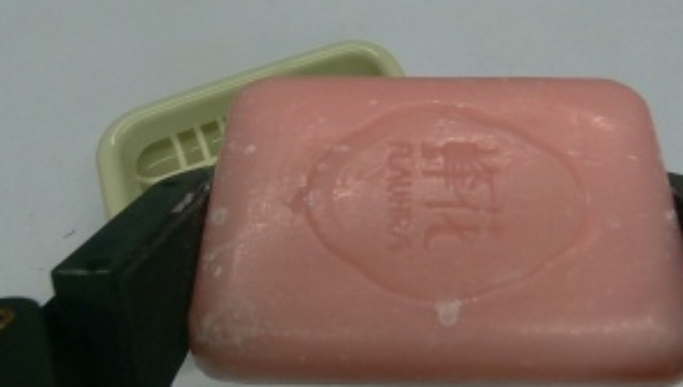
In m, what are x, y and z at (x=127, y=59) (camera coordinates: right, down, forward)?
(-0.106, -0.067, 0.257)

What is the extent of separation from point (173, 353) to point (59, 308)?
17mm

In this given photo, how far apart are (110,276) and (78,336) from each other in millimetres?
10

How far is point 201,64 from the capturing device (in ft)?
0.829

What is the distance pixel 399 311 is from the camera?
7.2cm

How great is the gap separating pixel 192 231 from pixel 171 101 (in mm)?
136

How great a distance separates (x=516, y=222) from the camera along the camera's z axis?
0.075 m

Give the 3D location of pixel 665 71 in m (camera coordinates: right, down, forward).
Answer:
(0.160, -0.060, 0.234)

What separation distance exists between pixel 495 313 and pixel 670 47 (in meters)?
0.242

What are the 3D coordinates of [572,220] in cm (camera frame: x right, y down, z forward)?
(3.5, 0.4, 7.4)

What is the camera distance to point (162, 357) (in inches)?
2.89

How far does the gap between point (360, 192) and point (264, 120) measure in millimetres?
21

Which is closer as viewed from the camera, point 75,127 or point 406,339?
point 406,339

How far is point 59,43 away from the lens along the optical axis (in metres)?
0.264

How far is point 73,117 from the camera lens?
24.2 centimetres

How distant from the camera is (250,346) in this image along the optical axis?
0.239 ft

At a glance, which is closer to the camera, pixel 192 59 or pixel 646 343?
pixel 646 343

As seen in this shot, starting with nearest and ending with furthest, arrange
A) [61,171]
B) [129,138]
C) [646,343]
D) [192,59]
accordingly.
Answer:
1. [646,343]
2. [129,138]
3. [61,171]
4. [192,59]

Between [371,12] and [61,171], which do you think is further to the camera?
[371,12]

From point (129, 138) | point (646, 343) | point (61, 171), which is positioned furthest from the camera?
point (61, 171)

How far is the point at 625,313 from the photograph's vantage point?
0.069 meters

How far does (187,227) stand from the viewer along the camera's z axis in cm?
7.9
